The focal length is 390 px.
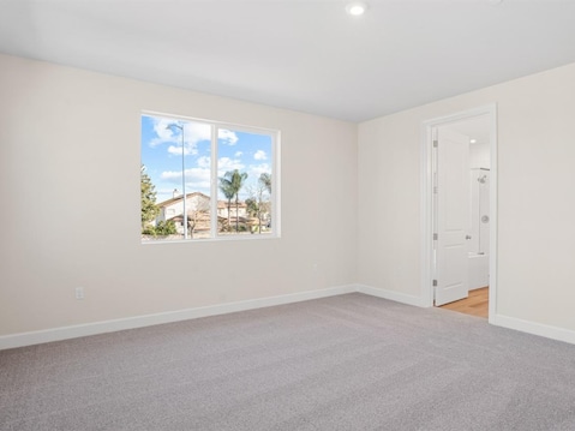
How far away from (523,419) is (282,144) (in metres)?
3.87

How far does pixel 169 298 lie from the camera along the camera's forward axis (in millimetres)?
4256

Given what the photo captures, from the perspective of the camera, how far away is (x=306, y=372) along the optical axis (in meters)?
2.85

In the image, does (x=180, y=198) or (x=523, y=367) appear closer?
(x=523, y=367)

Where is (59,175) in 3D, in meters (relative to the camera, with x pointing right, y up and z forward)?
(-2.07, 0.36, 3.69)

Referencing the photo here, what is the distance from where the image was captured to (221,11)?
2630 mm

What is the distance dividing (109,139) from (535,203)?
165 inches

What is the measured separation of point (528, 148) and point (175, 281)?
3.89 meters

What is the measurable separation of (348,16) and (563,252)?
2816 mm

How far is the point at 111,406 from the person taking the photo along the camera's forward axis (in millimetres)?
2437

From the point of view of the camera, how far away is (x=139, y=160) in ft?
13.4

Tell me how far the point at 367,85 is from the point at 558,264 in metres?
2.55

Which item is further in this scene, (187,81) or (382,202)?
(382,202)

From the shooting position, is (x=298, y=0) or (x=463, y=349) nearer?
(x=298, y=0)

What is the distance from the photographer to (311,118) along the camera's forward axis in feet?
17.4

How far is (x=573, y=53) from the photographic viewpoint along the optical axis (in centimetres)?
306

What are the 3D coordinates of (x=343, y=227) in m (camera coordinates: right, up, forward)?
(0.84, -0.18, 5.64)

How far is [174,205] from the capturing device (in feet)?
14.5

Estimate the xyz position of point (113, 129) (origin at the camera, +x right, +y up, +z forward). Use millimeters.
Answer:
(-1701, 852, 3944)

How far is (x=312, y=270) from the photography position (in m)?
5.32

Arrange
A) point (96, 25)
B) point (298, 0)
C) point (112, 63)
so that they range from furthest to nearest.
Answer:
point (112, 63)
point (96, 25)
point (298, 0)

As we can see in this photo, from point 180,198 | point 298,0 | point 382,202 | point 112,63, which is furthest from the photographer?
point 382,202

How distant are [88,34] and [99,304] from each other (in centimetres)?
240
